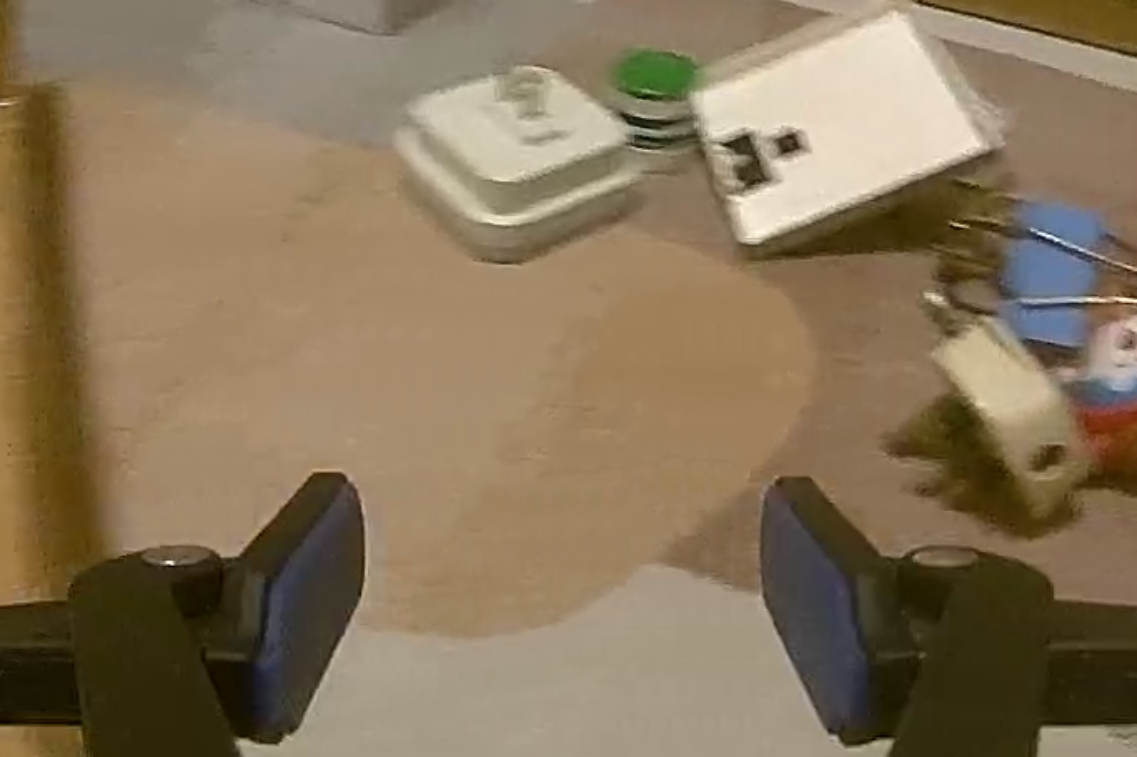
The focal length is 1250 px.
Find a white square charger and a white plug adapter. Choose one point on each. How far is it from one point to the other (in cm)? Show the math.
White square charger: at (521, 162), depth ≈ 37.7 cm
White plug adapter: at (1004, 428), depth ≈ 28.3 cm
Gap in the image plane ≈ 13.7 cm
Depth gap = 37.7 - 28.3 = 9.4 cm
Distance = √(gap in the image plane² + depth gap²) = √(13.7² + 9.4²) = 16.6 cm
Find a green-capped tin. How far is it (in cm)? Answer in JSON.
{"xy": [655, 95], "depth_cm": 41.2}
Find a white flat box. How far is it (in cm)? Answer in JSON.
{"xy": [843, 120], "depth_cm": 41.2}
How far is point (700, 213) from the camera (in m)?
0.408
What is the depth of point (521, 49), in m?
0.489
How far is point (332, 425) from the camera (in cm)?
32.2
